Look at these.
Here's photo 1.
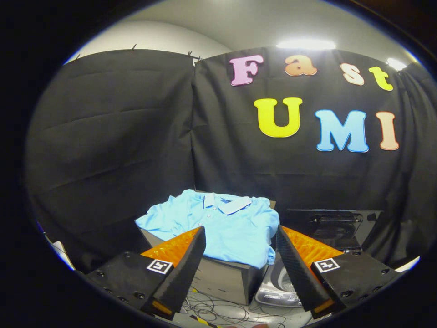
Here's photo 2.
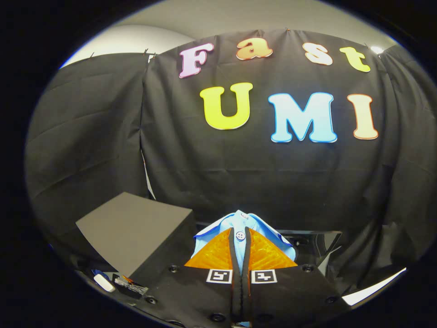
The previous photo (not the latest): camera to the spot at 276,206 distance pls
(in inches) The depth is 38.2 inches.
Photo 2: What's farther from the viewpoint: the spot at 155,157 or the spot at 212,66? It would be the spot at 155,157.
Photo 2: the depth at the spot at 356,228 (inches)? About 23.5 inches.
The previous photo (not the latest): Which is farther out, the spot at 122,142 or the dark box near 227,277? The farther one is the spot at 122,142.
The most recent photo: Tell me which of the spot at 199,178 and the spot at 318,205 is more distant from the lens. The spot at 199,178 sits farther back.
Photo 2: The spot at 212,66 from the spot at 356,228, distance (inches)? Straight line: 63.8 inches.
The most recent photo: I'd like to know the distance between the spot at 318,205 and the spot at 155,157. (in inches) That's roughly 44.1 inches.
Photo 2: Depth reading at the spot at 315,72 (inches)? 20.9 inches, roughly.
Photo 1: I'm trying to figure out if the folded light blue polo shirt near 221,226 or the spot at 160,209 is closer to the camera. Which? That would be the folded light blue polo shirt near 221,226.
